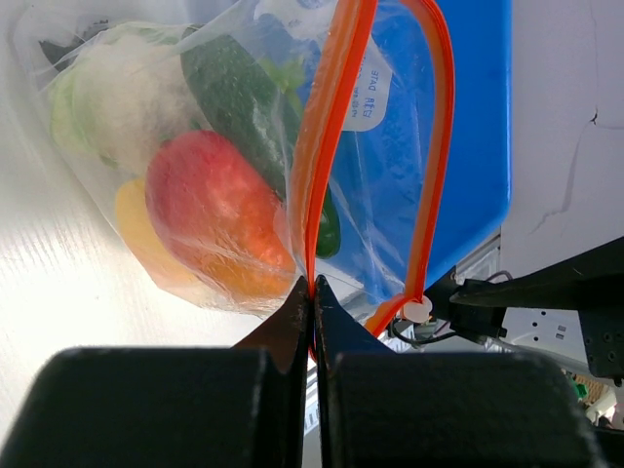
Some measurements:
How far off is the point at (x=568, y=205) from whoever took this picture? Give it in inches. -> 28.1 in.
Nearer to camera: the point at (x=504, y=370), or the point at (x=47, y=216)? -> The point at (x=504, y=370).
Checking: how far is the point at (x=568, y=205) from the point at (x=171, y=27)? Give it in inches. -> 29.4 in.
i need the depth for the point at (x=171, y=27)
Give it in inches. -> 11.5 in.
